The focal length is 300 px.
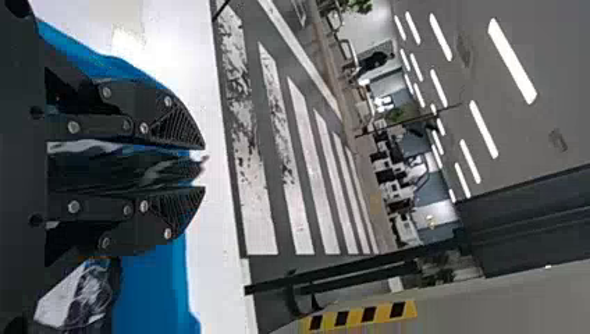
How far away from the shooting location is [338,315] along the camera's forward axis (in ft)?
6.895

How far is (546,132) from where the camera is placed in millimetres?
3691

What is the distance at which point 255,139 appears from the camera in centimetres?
241.9

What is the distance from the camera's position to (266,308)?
1.826 metres

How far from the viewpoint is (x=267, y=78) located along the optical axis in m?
3.176

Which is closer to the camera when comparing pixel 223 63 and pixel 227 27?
pixel 223 63

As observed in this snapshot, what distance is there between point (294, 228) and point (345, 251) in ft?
4.938

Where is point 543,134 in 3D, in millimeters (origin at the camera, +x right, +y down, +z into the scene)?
(3050, -392, 3748)

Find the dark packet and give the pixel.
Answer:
(124, 170)

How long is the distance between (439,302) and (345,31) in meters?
7.442

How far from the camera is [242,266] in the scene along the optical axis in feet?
5.703

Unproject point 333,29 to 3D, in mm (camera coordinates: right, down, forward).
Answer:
(874, -3543, 7855)

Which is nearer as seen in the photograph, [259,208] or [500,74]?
[259,208]

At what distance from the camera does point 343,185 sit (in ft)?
16.199

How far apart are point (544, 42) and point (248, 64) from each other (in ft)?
10.178

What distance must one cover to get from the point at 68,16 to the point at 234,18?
280.6 centimetres

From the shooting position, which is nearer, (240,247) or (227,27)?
(240,247)

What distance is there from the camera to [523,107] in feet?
13.254
